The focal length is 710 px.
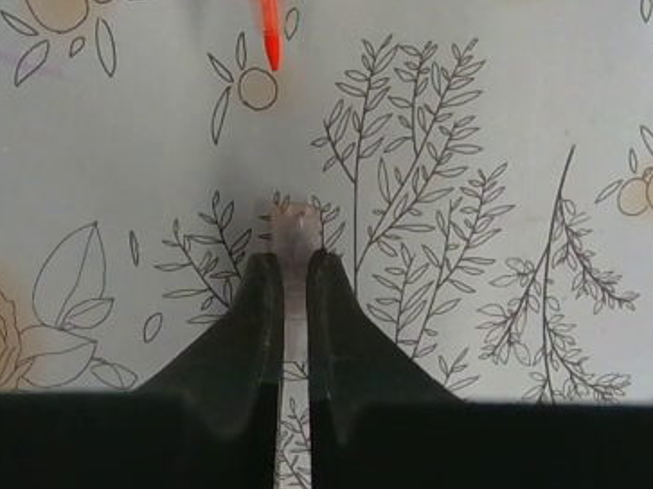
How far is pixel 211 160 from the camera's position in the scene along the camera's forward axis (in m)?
0.14

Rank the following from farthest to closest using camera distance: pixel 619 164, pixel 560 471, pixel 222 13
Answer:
pixel 619 164
pixel 222 13
pixel 560 471

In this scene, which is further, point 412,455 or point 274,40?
point 274,40

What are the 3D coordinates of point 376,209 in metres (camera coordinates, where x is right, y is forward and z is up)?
(0.011, 0.153, 0.008)

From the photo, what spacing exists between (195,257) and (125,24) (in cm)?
5.0

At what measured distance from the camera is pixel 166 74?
0.14 m

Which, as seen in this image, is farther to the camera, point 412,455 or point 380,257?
point 380,257

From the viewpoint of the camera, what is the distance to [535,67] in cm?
14.6

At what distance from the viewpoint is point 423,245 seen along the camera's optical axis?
0.16 meters

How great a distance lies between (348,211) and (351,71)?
3.0 cm

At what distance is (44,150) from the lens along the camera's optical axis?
0.14 m

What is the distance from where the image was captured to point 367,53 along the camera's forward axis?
5.52 inches

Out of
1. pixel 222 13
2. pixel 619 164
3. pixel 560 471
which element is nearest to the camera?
pixel 560 471

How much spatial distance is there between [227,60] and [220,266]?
4.4 cm

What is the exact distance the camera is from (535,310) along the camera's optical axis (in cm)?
16.7

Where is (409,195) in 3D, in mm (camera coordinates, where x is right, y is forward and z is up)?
(18, 152, 11)

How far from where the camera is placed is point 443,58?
14.3 centimetres

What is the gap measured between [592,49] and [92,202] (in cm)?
10.9

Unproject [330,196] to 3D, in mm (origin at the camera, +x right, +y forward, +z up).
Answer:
(1, 150, 10)

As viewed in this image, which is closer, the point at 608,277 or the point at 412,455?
the point at 412,455

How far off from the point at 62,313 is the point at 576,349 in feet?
0.39

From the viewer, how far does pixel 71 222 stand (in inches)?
5.72

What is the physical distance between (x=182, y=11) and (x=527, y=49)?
0.232 feet
